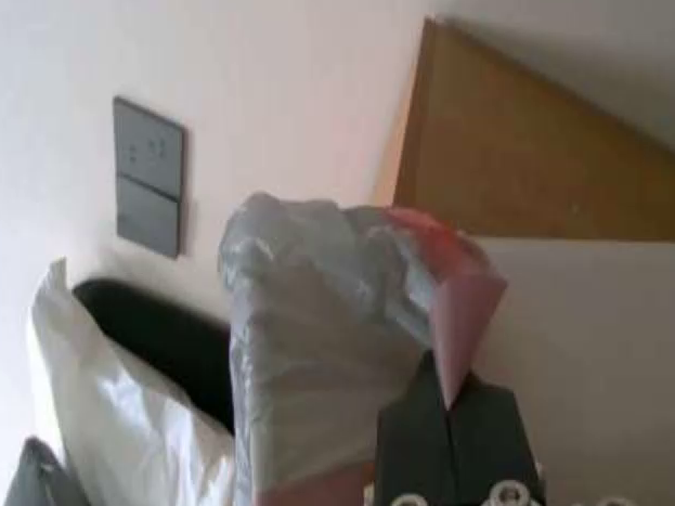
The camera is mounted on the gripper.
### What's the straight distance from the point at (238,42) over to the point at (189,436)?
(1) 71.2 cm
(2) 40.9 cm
(2)

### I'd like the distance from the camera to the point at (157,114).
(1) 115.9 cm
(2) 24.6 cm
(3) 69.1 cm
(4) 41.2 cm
(3)

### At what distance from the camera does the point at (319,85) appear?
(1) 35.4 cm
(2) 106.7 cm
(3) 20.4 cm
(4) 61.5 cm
(4)

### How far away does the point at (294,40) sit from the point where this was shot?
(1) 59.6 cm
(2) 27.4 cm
(1)

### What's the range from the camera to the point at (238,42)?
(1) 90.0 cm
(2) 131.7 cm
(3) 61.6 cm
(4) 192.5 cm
(3)

